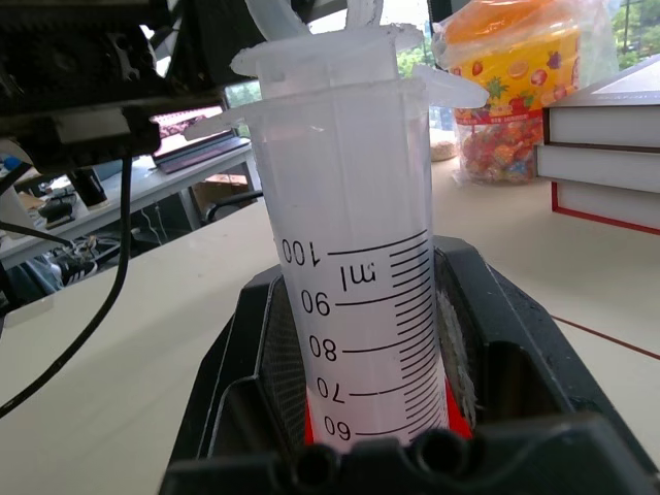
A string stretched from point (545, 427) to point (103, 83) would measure 0.131 m.
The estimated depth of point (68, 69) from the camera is 0.108 m.
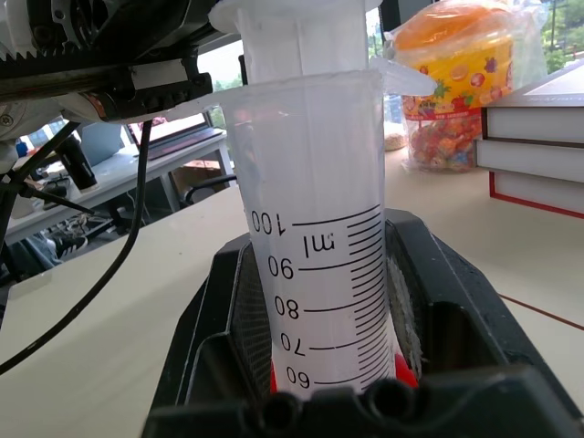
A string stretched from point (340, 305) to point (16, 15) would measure 0.148 m.
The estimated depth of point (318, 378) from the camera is 0.086 m.
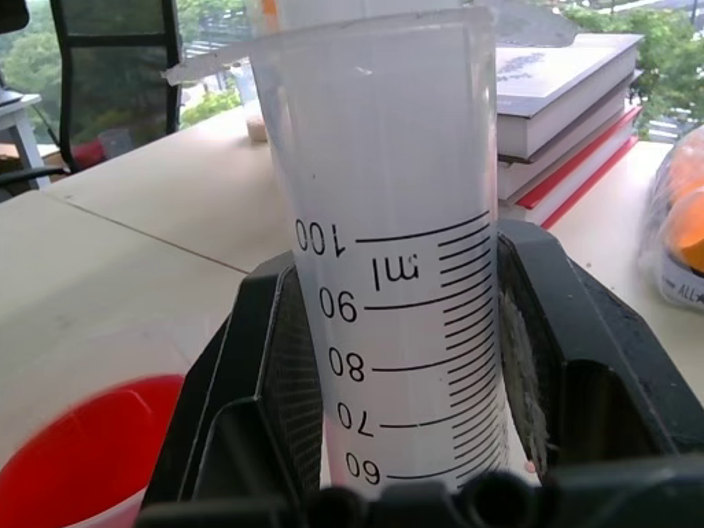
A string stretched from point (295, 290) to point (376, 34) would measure 0.041 m.
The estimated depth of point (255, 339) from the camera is 0.071 m.
